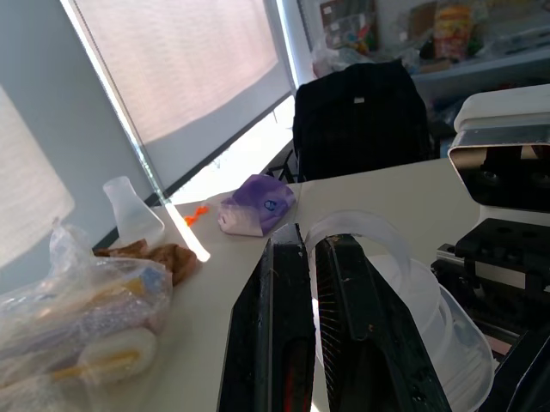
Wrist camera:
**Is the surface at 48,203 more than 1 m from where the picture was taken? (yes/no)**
no

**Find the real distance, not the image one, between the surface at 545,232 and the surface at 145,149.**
1.056 m

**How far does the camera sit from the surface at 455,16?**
1.347 m

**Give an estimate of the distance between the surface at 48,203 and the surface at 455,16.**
1.571 m

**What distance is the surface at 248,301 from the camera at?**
0.069 m

